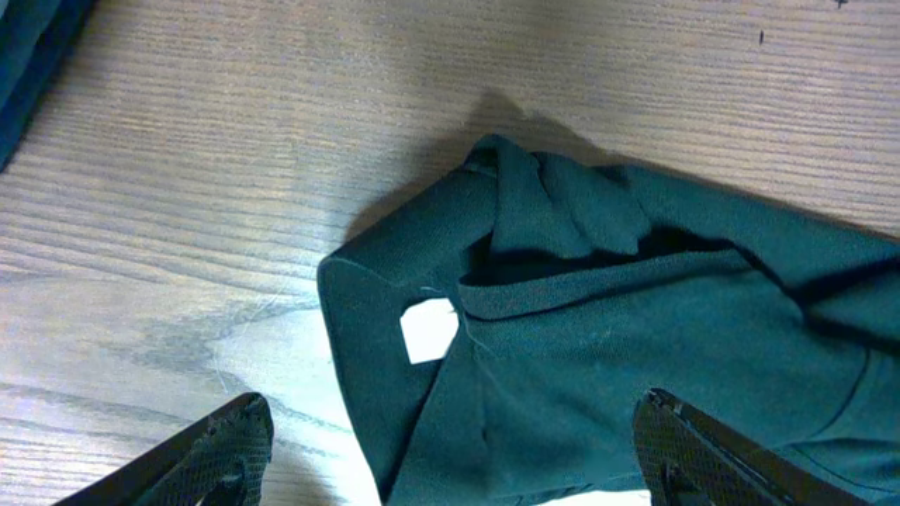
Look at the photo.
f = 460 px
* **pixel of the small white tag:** (428, 331)
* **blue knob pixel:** not found
